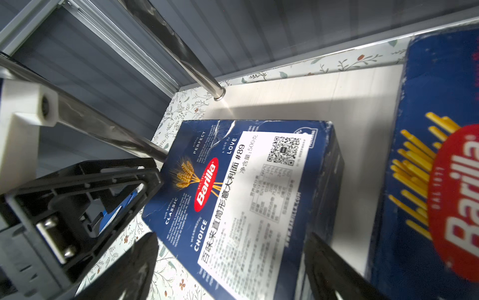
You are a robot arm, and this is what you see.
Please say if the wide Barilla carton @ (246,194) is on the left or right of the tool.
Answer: Right
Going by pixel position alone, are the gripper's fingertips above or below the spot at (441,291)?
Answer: Above
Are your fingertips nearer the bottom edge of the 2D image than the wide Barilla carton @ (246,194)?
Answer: Yes
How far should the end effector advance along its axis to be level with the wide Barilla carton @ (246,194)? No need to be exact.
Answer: 4 centimeters
